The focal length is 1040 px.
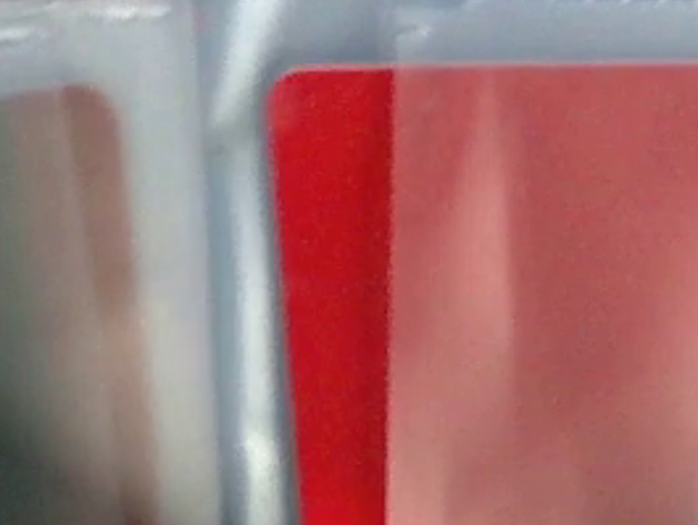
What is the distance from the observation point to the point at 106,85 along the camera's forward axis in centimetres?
7.3

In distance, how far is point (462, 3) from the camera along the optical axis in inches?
3.00

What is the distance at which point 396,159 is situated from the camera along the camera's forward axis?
8.0 centimetres

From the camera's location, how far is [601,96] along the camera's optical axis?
7.7 cm

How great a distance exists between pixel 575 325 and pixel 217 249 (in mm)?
29

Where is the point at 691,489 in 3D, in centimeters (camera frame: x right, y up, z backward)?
(2.9, -2.0, -9.0)

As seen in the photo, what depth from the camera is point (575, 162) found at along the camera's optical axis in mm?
79

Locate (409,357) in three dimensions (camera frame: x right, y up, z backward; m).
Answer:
(0.005, -0.008, -0.086)

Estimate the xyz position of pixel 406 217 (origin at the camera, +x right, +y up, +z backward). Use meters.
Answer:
(0.004, 0.003, -0.082)

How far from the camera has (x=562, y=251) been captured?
8.2cm

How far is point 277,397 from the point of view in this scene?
8.6cm

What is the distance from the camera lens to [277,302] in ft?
0.273

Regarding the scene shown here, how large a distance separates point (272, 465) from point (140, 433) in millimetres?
13

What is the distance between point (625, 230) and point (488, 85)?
0.051 ft

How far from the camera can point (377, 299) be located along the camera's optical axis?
0.084 m
